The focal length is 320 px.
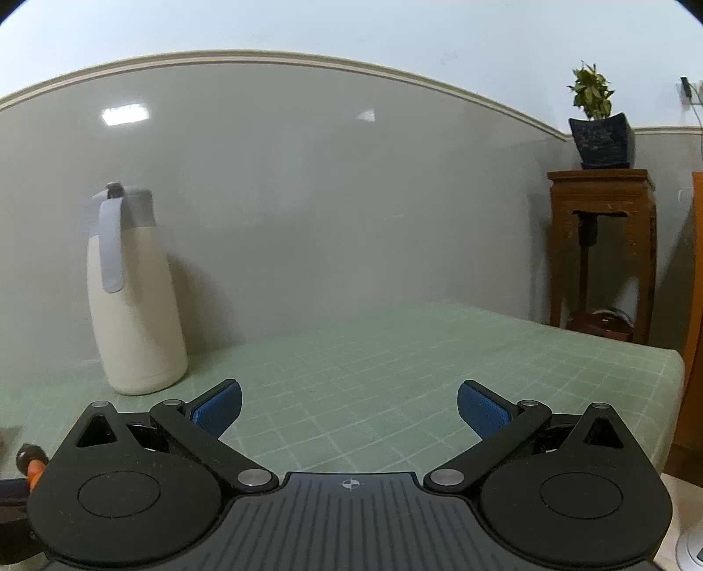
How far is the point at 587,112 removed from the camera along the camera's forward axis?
687 mm

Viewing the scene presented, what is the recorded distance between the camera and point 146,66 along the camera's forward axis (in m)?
0.393

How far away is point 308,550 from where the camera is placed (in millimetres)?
39

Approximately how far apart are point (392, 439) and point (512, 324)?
368 millimetres

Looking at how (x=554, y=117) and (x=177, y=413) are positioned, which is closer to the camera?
(x=177, y=413)

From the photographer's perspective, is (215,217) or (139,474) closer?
(139,474)

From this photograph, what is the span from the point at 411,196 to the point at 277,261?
1.052ft

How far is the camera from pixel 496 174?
794mm

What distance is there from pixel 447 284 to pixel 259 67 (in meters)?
0.632

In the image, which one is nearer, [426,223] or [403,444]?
[403,444]

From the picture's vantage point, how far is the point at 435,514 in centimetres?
4.7

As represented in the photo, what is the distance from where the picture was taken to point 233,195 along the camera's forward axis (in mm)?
516

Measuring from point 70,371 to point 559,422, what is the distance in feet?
2.136

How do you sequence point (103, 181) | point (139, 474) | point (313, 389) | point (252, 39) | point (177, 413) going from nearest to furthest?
1. point (139, 474)
2. point (177, 413)
3. point (313, 389)
4. point (103, 181)
5. point (252, 39)

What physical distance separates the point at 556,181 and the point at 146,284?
0.970m

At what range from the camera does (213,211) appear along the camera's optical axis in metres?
0.505

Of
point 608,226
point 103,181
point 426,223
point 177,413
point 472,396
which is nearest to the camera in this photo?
point 177,413

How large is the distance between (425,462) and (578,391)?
0.643ft

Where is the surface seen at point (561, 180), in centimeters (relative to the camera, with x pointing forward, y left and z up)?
(73.1, -58.8, 34.1)

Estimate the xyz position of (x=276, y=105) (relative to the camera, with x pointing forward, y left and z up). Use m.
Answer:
(0.521, 0.137, 0.368)

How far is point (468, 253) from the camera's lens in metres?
0.776

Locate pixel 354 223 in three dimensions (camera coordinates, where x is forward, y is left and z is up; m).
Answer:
(0.626, -0.010, 0.154)

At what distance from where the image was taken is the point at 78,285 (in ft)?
1.347
